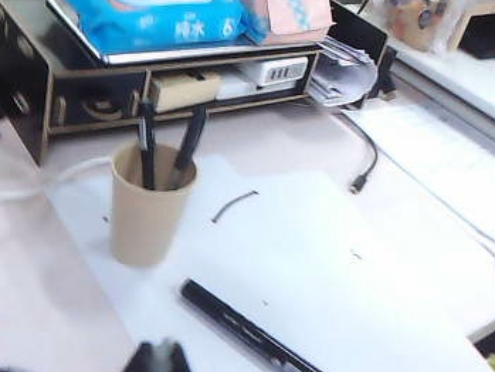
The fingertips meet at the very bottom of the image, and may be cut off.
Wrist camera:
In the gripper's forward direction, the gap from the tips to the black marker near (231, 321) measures 0.31 meters.
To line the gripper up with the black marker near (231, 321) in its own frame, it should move 0.01 meters right and 0.33 meters down.
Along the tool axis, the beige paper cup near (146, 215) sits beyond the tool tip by 0.36 meters.
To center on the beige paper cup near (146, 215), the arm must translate left.
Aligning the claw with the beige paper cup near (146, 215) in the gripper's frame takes 0.06 meters left and 0.26 meters down.
